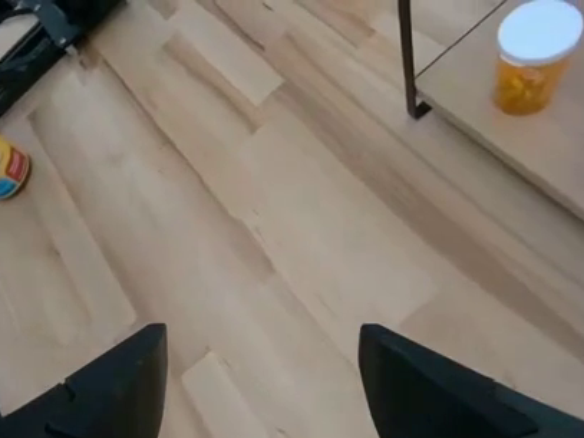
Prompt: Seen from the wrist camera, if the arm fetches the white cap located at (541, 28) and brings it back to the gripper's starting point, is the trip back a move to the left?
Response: yes

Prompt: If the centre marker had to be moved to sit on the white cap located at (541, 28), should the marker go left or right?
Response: right

